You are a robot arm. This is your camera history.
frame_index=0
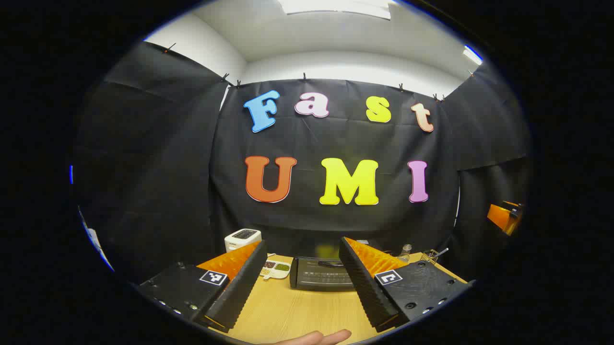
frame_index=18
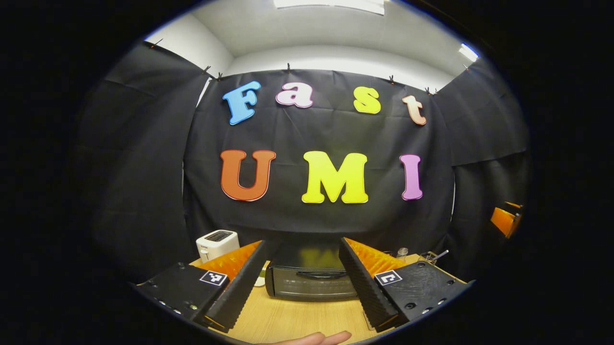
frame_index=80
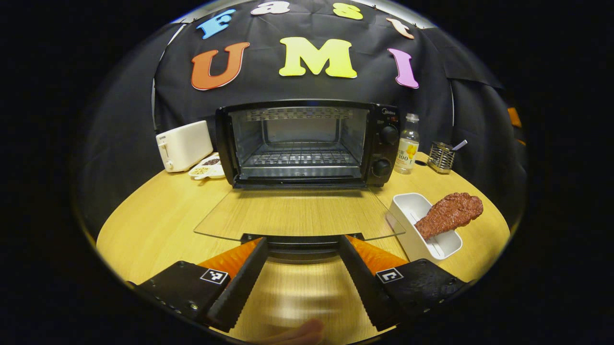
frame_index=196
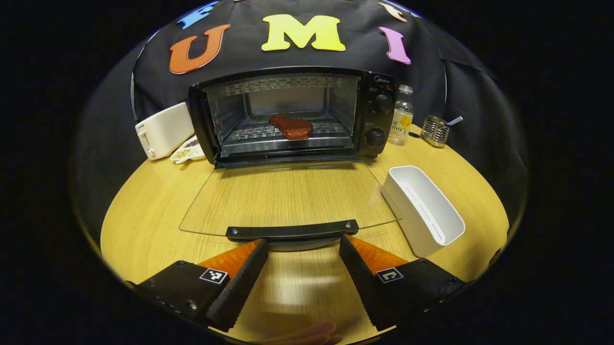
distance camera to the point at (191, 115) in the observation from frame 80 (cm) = 50
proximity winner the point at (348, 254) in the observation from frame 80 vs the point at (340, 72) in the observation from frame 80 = point at (348, 254) in the observation from frame 80
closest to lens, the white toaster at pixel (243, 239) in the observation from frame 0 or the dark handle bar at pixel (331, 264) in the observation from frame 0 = dark handle bar
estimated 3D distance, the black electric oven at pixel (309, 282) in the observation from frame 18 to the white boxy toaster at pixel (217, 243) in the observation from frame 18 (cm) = 37
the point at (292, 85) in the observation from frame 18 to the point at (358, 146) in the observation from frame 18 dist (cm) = 58
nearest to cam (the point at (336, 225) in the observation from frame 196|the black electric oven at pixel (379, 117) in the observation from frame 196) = point at (336, 225) in the observation from frame 196
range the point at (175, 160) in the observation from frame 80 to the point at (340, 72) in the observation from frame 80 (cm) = 72
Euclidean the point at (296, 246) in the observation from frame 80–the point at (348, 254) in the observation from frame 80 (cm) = 5
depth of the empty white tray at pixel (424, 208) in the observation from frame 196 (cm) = 17
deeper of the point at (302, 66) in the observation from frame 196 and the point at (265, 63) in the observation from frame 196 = point at (265, 63) in the observation from frame 196
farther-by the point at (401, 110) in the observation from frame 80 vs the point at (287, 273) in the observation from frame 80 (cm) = 41
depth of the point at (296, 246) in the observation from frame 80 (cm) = 14
